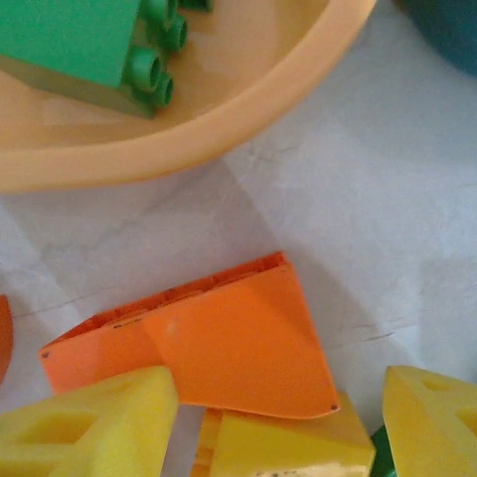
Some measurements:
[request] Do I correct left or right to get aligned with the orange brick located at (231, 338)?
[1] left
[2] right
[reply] 1
